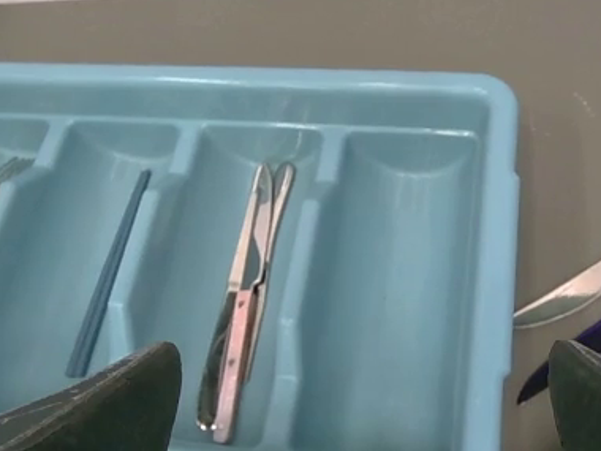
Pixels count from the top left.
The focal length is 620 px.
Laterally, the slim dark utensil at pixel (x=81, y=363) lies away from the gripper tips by 23 centimeters left.
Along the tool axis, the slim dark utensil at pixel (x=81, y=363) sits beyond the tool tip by 17 centimeters.
